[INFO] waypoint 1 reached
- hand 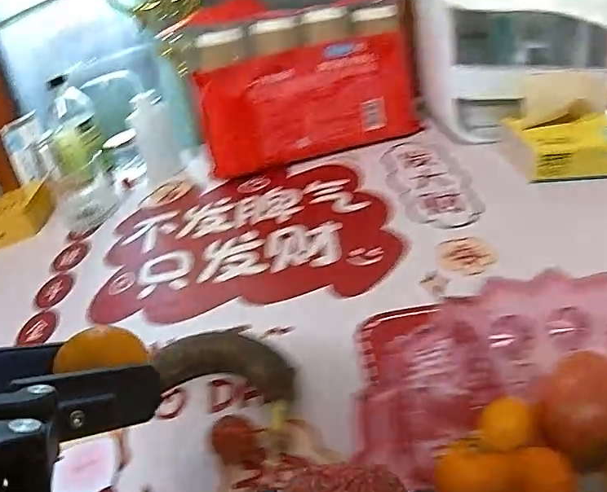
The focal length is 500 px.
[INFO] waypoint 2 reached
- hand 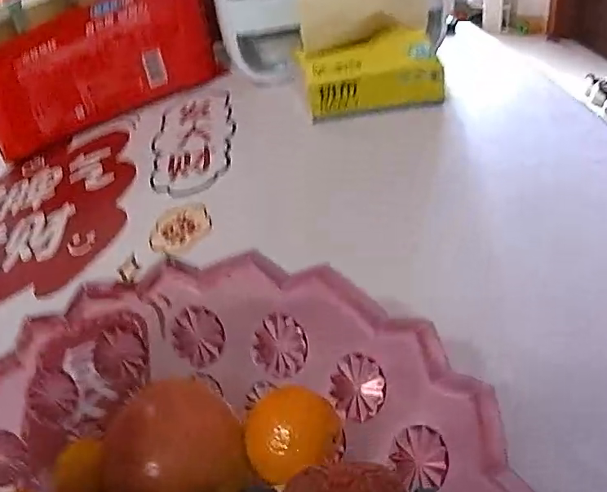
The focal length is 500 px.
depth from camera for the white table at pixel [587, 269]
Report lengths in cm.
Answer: 29.1 centimetres
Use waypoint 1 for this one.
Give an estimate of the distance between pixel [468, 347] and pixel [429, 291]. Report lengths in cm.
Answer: 12.4 centimetres
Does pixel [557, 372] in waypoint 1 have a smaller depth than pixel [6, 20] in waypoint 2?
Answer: Yes
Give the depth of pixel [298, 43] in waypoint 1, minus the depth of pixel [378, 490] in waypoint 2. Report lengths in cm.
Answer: 49.9 centimetres
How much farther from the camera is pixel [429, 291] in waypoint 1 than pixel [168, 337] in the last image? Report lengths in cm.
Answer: 17.0 centimetres
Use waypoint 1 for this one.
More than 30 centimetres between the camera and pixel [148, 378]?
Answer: No
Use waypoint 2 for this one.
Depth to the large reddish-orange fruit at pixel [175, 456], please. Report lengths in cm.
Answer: 17.3 centimetres
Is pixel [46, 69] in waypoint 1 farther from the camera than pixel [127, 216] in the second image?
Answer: Yes
